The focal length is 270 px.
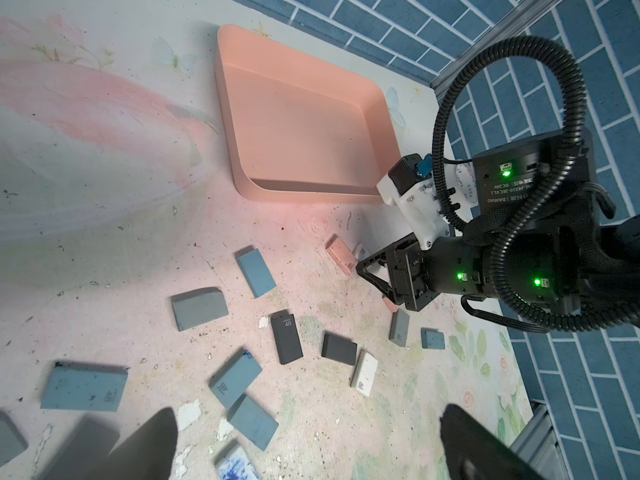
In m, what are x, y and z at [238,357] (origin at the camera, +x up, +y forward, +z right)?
(-0.107, 0.252, -0.080)

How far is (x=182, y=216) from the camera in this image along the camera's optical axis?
0.258 m

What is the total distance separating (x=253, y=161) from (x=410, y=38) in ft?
1.536

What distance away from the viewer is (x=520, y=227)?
0.627ft

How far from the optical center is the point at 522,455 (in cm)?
49.3

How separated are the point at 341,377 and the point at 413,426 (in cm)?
13.9

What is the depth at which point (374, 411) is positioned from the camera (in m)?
0.327

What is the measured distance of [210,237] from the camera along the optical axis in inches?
10.59

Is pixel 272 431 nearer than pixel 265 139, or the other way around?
pixel 272 431

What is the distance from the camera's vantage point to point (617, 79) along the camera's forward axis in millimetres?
505

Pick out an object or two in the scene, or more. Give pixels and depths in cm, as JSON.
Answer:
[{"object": "salmon-pink storage box", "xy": [299, 124], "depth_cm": 38.3}]

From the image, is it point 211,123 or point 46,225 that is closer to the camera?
point 46,225

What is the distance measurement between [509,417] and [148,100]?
0.728 metres

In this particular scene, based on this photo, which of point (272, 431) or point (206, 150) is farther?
point (206, 150)

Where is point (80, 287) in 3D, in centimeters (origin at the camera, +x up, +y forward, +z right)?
(-3.4, 19.9, -18.7)

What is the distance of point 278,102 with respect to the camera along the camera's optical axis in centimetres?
37.2

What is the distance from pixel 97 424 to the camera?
182 mm

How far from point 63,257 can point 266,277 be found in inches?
6.55
